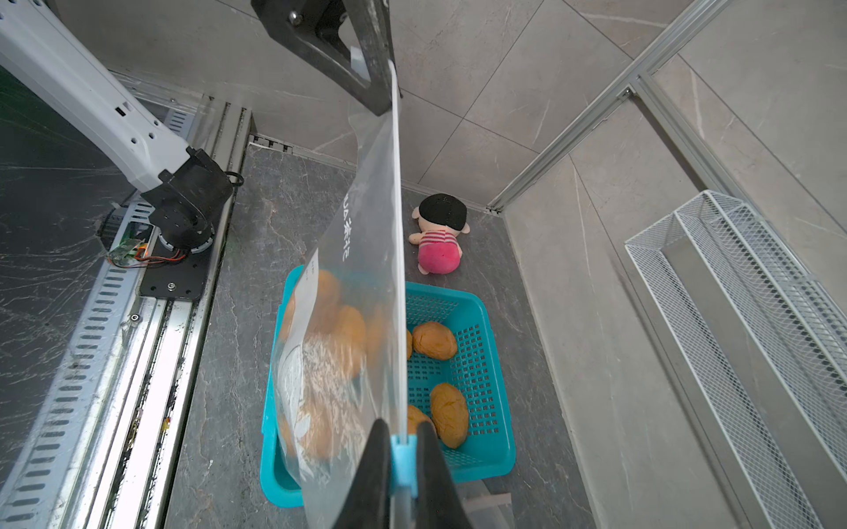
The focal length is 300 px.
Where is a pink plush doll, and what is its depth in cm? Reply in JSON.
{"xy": [439, 214], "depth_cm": 66.3}
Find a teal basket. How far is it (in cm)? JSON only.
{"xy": [483, 458], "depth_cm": 44.6}
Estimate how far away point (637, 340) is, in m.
0.581
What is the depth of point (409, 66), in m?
0.599
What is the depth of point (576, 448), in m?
0.633
